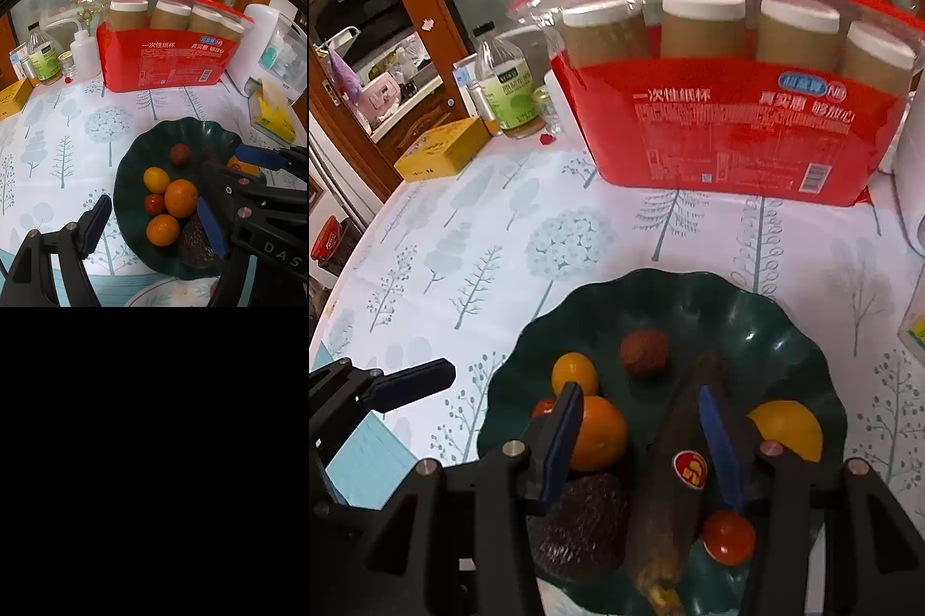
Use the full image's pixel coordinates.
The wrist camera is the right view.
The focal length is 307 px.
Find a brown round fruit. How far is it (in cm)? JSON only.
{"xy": [644, 354], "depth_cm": 18.8}
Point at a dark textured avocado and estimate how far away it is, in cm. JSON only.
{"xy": [585, 521], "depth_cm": 12.5}
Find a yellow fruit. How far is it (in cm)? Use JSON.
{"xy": [788, 428], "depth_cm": 13.8}
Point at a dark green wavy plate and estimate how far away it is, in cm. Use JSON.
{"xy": [765, 315], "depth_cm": 19.4}
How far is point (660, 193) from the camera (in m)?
0.289
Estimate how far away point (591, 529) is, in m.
0.123
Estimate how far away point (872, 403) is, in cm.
17.4
